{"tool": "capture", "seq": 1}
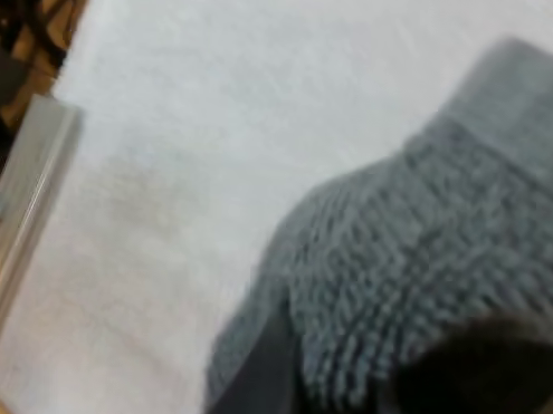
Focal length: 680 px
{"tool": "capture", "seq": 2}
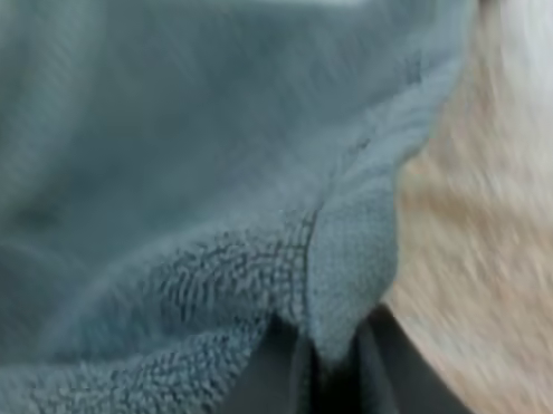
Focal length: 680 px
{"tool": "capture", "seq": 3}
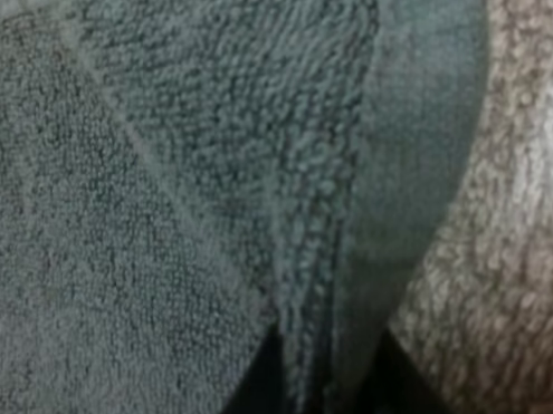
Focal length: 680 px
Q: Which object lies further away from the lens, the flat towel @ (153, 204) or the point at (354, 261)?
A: The more distant is the flat towel @ (153, 204).
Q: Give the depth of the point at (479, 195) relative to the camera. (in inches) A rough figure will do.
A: It's about 4 inches away.
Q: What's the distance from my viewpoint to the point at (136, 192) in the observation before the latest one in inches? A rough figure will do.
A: About 13 inches from the camera.
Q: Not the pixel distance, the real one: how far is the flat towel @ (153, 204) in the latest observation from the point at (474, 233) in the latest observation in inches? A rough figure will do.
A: Best guess: 3 inches.
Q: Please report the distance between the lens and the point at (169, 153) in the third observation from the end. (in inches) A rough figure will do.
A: 21 inches, roughly.
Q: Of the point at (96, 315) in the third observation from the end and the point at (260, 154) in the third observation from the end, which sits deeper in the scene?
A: The point at (96, 315) in the third observation from the end, I'd say.
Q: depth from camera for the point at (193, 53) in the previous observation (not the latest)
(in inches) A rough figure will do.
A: Maybe 12 inches.
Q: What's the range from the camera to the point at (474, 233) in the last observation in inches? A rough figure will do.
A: Estimated at 4 inches.
